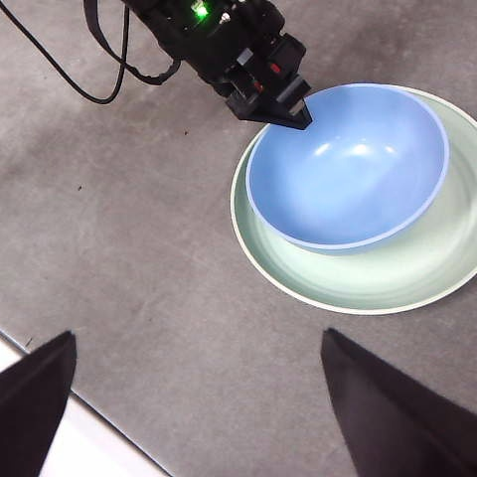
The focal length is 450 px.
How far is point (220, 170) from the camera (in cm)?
41.8
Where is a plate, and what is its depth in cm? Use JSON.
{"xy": [425, 262], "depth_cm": 32.5}
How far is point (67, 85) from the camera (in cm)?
52.8
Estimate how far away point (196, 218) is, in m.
0.40
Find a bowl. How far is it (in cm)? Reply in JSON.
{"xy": [337, 186], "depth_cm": 37.3}
